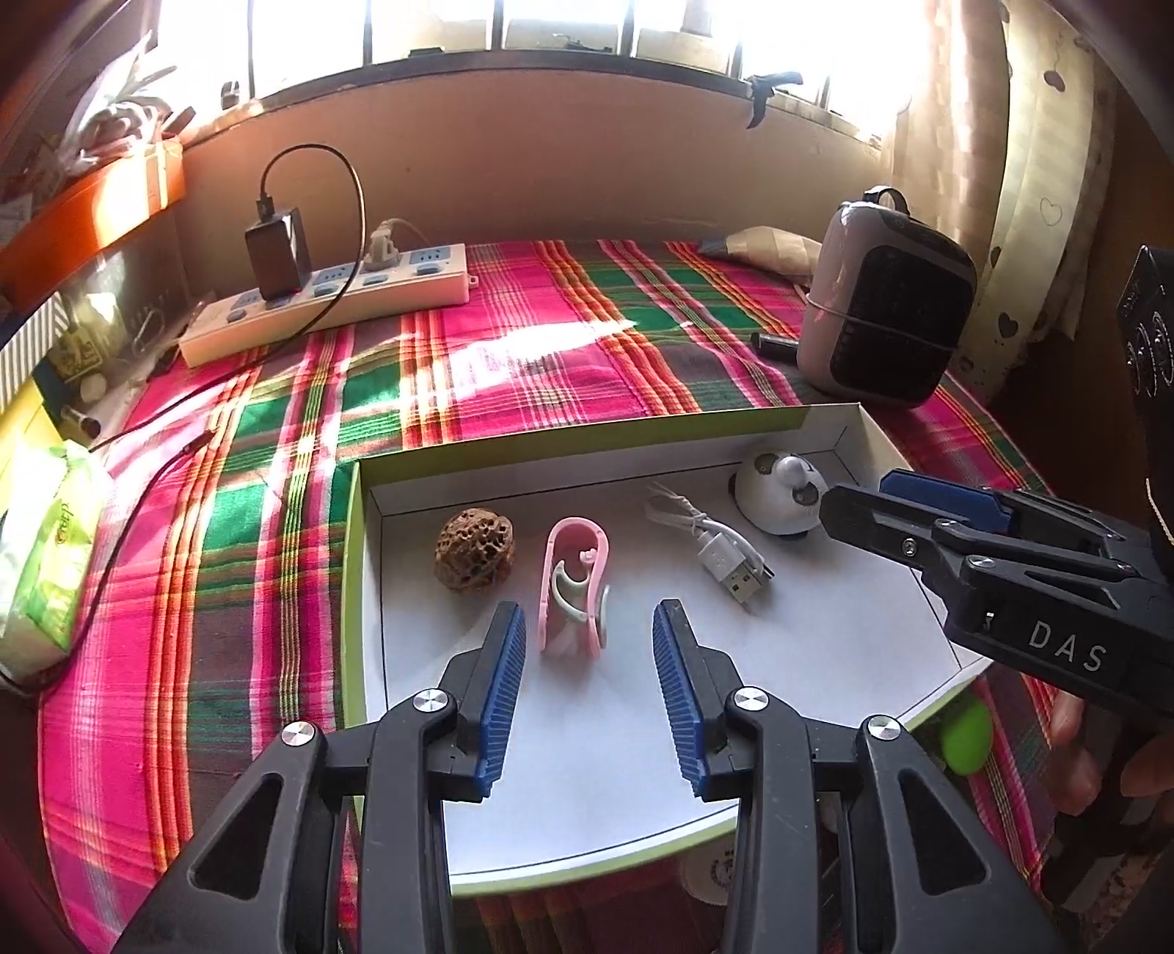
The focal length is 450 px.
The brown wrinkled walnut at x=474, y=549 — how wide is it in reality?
1 inch
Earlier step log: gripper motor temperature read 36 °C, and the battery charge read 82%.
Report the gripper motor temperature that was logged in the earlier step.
36 °C
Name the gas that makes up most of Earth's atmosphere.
Nitrogen
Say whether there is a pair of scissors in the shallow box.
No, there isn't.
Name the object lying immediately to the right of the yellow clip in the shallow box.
The clip is actually pink, and a white USB cable lies to its right.
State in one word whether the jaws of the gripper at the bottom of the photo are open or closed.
Open
